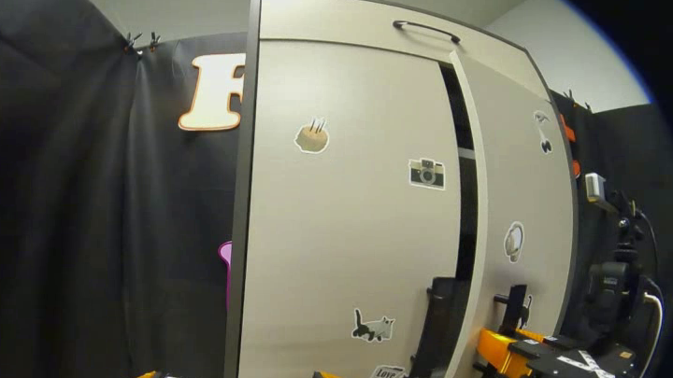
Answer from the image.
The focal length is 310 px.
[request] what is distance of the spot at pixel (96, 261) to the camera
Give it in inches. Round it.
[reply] 20 inches
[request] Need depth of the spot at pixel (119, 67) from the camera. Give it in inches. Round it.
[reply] 25 inches
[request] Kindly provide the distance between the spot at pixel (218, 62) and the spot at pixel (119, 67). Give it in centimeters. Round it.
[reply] 29 centimeters
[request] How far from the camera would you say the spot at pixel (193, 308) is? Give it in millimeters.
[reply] 665 millimeters
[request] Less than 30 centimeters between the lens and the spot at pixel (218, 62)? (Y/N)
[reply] N
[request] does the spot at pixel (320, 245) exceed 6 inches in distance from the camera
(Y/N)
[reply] Y
